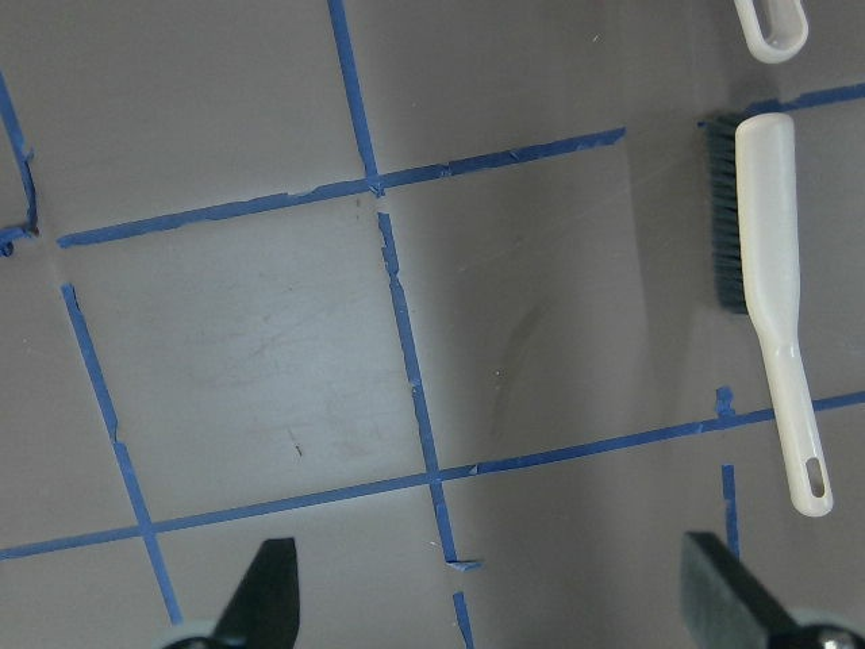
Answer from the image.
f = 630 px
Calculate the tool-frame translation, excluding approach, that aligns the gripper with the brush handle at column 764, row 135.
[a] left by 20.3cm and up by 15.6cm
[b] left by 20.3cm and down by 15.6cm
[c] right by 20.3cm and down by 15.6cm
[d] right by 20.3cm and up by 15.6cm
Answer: d
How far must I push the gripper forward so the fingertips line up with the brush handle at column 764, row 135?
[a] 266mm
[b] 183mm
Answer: a
